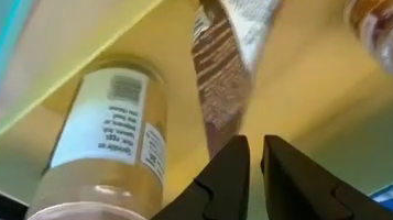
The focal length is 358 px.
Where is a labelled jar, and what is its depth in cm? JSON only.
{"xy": [99, 144], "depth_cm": 16.3}
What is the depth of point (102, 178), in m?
0.150
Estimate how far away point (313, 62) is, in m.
0.245
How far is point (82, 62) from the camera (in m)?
0.159
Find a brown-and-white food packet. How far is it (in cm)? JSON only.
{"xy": [232, 39], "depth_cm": 13.5}
